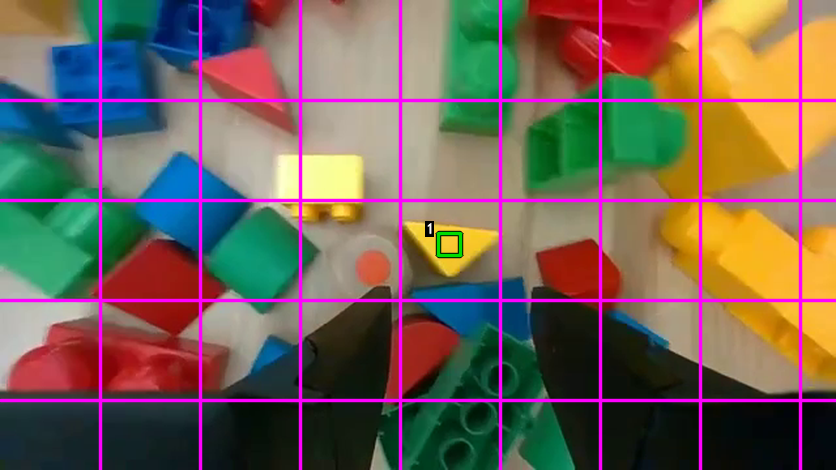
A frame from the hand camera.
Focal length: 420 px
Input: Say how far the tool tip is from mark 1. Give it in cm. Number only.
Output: 6.4
